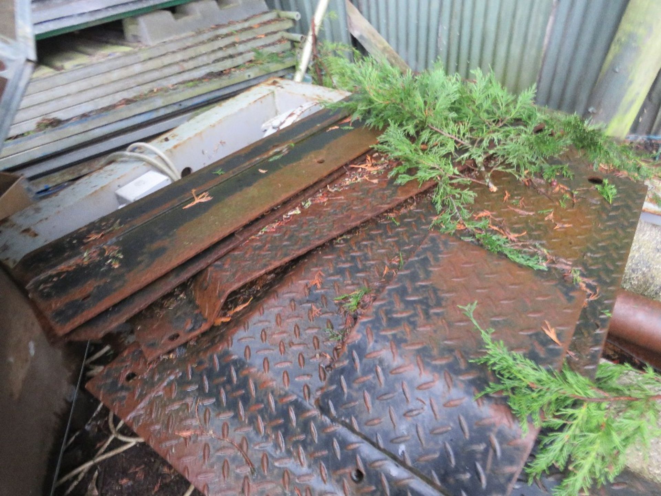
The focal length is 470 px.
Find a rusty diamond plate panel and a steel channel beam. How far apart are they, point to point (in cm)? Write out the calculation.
Rusty diamond plate panel: pixel (269, 256), depth ≈ 82.3 cm
Steel channel beam: pixel (174, 225), depth ≈ 87.7 cm
Gap in the image plane ≈ 19.4 cm
Depth gap = 87.7 − 82.3 = 5.4 cm
Total distance = √(gap in the image plane² + depth gap²) = √(19.4² + 5.4²) = 20.1 cm
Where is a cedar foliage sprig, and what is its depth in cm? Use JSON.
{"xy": [467, 137], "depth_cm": 98.5}
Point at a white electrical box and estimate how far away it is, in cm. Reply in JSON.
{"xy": [141, 187], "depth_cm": 115.7}
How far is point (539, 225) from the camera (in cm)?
85.5
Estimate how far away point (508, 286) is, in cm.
72.2
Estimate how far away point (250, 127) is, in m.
1.51
